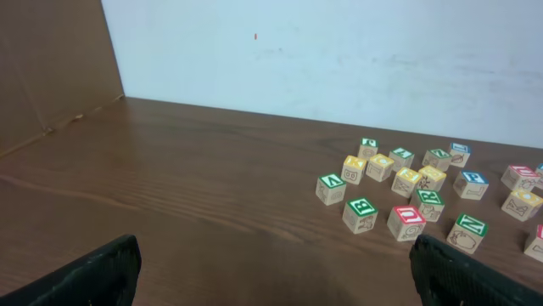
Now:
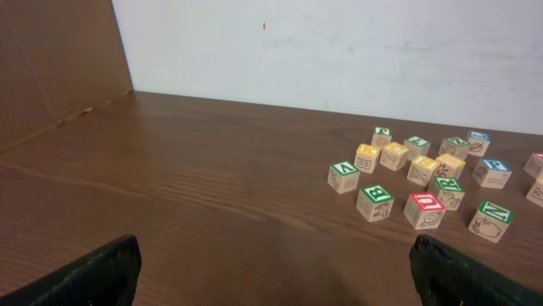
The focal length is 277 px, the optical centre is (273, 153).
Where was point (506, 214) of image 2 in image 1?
[481, 227]
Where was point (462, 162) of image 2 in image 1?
[443, 175]
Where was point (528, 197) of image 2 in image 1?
[503, 208]
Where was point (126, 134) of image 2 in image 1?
[118, 143]
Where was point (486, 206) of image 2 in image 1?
[463, 219]
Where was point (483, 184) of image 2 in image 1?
[462, 195]
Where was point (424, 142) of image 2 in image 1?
[408, 154]
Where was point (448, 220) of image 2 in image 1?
[428, 231]
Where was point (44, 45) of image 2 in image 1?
[34, 53]
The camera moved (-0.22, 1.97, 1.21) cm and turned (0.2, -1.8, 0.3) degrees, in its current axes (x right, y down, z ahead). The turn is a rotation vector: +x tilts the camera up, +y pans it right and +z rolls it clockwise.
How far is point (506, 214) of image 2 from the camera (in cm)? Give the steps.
Match in image 1: (481, 227)
Lens distortion: small
Without the rotation = (481, 227) rotated by (-0.2, 1.8, -0.3) degrees = (496, 229)
Shift in y = 229 − 214 = 15 px
Pixels from centre = 229 − 153 = 76 px
Depth = (focal length × move down − pixels from centre × move ahead) ÷ shift = (277 × 1.97 − 76 × 1.21) ÷ 15 = (545.69 − 91.96) ÷ 15 = 453.73 ÷ 15 = 30.2 cm
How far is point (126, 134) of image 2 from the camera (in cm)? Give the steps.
Match in image 1: (118, 143)
Lens distortion: small
Without the rotation = (118, 143) rotated by (-0.2, 1.8, -0.3) degrees = (129, 145)
Shift in y = 145 − 134 = 11 px
Pixels from centre = 145 − 153 = -8 px
Depth = (focal length × move down − pixels from centre × move ahead) ÷ shift = (277 × 1.97 − (-8) × 1.21) ÷ 11 = (545.69 − (-9.68)) ÷ 11 = 555.37 ÷ 11 = 50.5 cm
